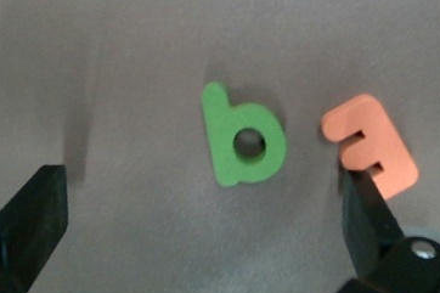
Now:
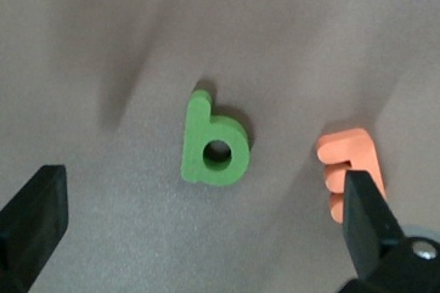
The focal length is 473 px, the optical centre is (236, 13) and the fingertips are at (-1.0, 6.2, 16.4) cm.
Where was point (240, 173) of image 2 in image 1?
[281, 160]
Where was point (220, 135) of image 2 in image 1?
[246, 122]
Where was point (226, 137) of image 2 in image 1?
[254, 123]
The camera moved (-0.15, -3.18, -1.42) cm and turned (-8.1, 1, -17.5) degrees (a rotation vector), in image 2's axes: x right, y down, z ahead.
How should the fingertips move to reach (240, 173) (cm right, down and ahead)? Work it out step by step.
Match in image 1: (281, 160)
Lens distortion: small
Corrected for the turn = (281, 160) rotated by (8.1, -1, 17.5) degrees = (237, 95)
Shift in y = 95 − 173 = -78 px
Pixels from centre = 95 − 13 = 82 px
Depth = (focal length × move down − pixels from centre × move ahead) / shift = (473 × (-3.18) − 82 × (-1.42)) / (-78) = (-1504.14 − (-116.44)) / (-78) = -1387.7 / (-78) = 17.8 cm
Right of the camera = (x − centre x) × depth / focal length = (240 − 236) × 17.8 / 473 = 0.2 cm
Down from the camera = (y − centre y) × depth / focal length = (173 − 13) × 17.8 / 473 = 6.0 cm
From the fingertips = (right, down, depth) − fingertips = (0.2, 6.0, 17.8) − (-1.0, 6.2, 16.4) = (1.2, -0.2, 1.4) cm
Is that point where the fingertips would close? maybe
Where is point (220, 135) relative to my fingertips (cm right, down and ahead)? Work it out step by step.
Match in image 1: (246, 122)
Lens distortion: small
Corrected for the turn = (246, 122) rotated by (8.1, -1, 17.5) degrees = (215, 51)
Shift in y = 51 − 135 = -84 px
Pixels from centre = 51 − 13 = 38 px
Depth = (focal length × move down − pixels from centre × move ahead) / shift = (473 × (-3.18) − 38 × (-1.42)) / (-84) = (-1504.14 − (-53.96)) / (-84) = -1450.18 / (-84) = 17.3 cm
Right of the camera = (x − centre x) × depth / focal length = (220 − 236) × 17.3 / 473 = -0.6 cm
Down from the camera = (y − centre y) × depth / focal length = (135 − 13) × 17.3 / 473 = 4.5 cm
From the fingertips = (right, down, depth) − fingertips = (-0.6, 4.5, 17.3) − (-1.0, 6.2, 16.4) = (0.4, -1.7, 0.9) cm
Is that point where the fingertips would close? maybe
